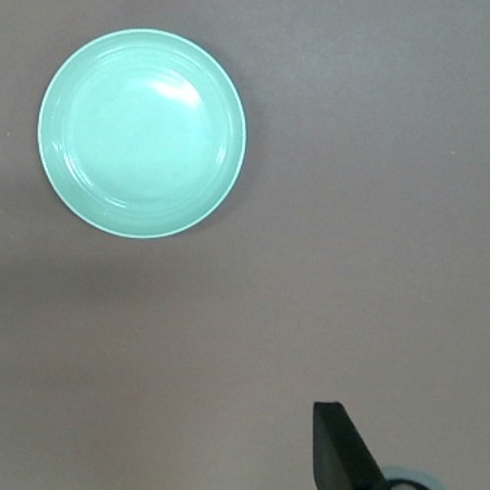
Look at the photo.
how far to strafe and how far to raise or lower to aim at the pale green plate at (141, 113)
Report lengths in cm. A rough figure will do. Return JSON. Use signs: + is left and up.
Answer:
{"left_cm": 3, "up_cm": 11}
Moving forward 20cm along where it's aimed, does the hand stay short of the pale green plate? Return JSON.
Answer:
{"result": true}
